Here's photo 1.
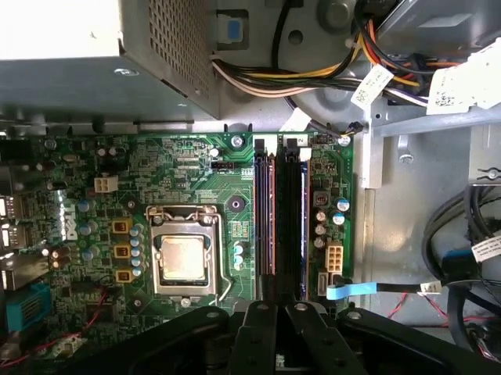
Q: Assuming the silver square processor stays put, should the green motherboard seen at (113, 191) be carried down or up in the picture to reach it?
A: down
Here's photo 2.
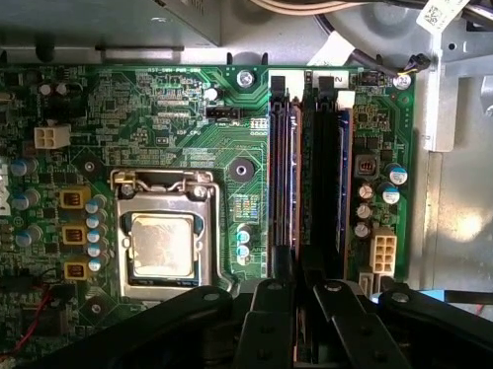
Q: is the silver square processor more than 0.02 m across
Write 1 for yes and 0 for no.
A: 1
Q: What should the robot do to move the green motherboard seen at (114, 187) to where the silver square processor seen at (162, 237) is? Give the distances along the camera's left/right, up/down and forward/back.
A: right: 0.023 m / down: 0.024 m / forward: 0.002 m
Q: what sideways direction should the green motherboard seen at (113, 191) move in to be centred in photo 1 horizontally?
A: right
